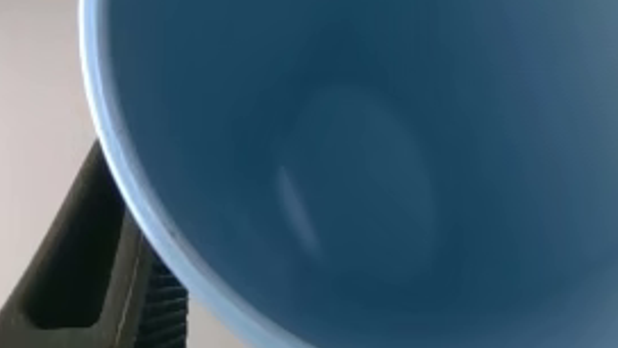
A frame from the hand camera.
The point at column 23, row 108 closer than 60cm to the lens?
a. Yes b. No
a
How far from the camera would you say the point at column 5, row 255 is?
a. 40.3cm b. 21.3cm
a
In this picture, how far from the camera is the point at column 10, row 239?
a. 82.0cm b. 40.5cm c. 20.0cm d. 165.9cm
b
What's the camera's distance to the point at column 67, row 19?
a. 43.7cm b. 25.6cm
a
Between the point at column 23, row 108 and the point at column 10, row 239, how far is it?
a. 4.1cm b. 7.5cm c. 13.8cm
b
